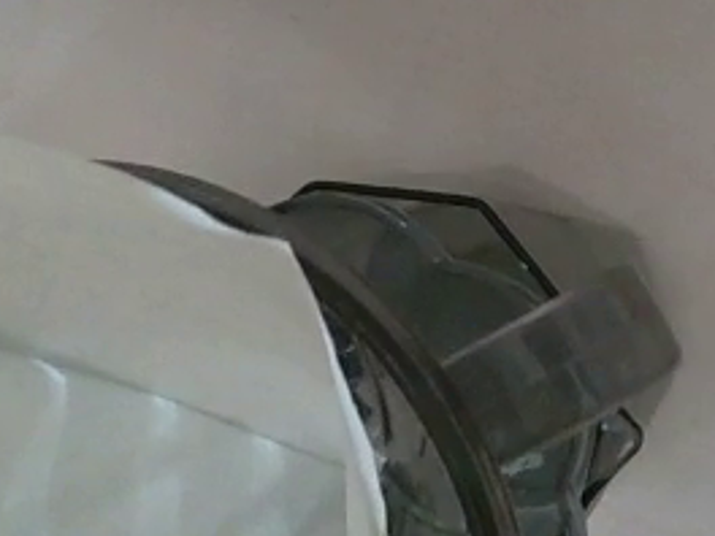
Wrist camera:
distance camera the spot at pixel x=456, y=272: Approximately 18.0 cm
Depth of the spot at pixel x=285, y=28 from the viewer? Approximately 29.9 cm
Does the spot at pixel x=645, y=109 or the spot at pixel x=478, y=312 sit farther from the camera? The spot at pixel x=645, y=109
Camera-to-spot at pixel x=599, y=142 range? Approximately 26.9 cm
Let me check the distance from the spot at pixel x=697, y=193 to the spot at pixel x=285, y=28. Approximately 12.1 cm
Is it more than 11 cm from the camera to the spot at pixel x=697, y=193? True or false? True
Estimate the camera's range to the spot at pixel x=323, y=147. Approximately 29.7 cm
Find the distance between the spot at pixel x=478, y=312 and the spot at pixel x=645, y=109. Approximately 11.2 cm
